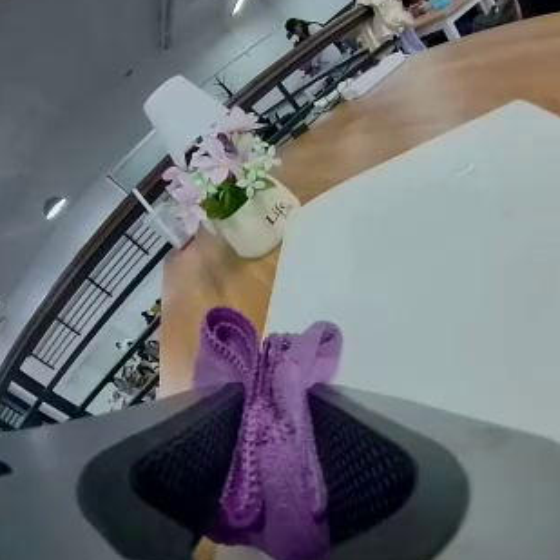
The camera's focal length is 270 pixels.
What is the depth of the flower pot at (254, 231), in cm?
41.2
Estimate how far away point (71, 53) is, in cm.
313.6
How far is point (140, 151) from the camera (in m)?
5.33
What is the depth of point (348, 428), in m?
0.08
